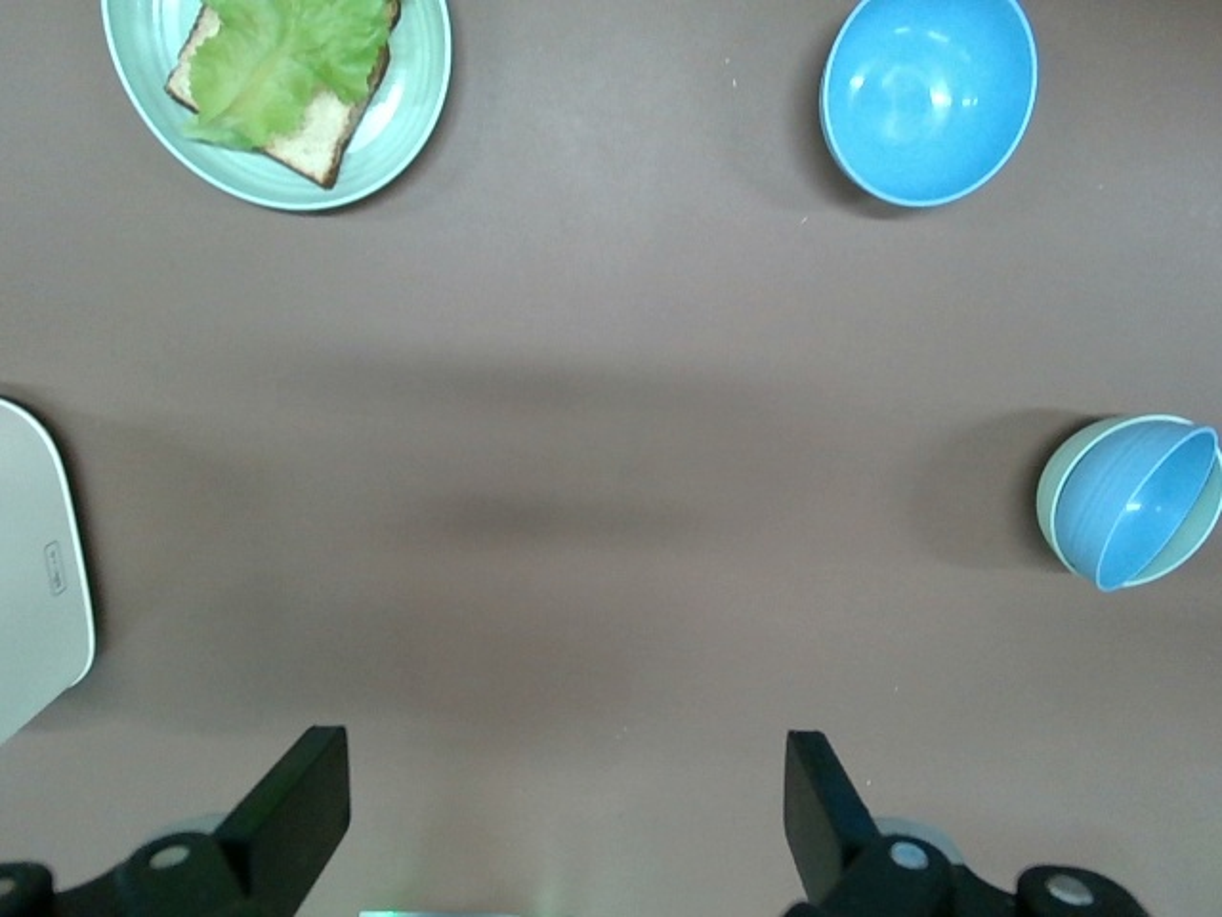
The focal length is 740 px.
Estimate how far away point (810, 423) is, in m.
0.555
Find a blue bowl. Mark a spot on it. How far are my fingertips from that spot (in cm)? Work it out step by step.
Where the fingertips would meet: pixel (570, 746), depth ~ 16.4 cm
Blue bowl: pixel (927, 96), depth ~ 48.7 cm
Forward = object depth - fingertip depth = 48.7 - 16.4 = 32.3 cm
Right of the fingertips ~ 21.6 cm
Down from the fingertips ~ -30.8 cm
Total distance = sqrt(forward**2 + right**2 + down**2) = sqrt(32.3**2 + 21.6**2 + (-30.8)**2) = 49.6 cm
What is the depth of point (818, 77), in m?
0.485
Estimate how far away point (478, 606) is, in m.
0.578
